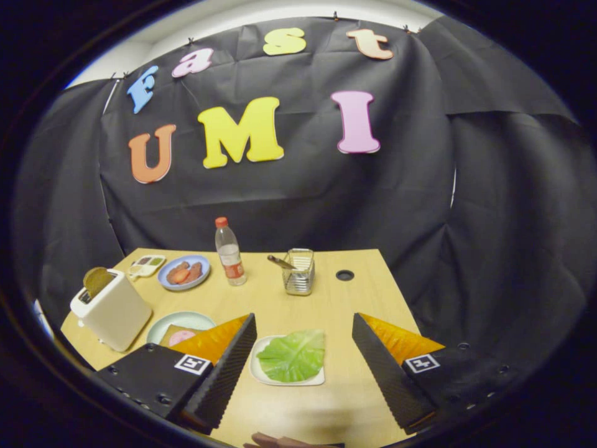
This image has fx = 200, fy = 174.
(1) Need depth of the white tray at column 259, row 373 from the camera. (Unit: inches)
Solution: 10.0in
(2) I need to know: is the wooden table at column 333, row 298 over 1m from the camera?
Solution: no
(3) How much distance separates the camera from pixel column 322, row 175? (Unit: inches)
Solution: 28.5in
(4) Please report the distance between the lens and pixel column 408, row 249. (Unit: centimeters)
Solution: 78.7cm
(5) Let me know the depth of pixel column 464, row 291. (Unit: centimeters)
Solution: 52.5cm
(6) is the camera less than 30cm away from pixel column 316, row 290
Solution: no
